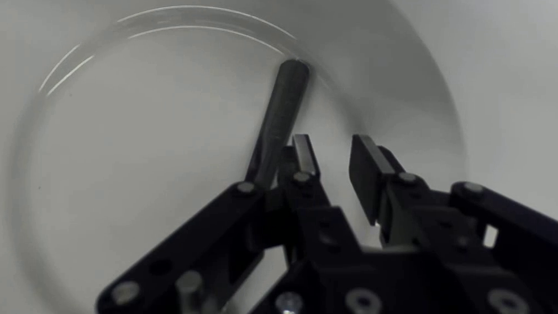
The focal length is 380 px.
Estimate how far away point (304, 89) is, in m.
0.189
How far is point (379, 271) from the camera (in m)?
0.077
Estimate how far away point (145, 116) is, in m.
0.190
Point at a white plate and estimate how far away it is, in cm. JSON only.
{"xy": [92, 96], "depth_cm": 18.9}
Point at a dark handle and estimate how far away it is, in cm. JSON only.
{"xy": [293, 71], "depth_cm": 18.8}
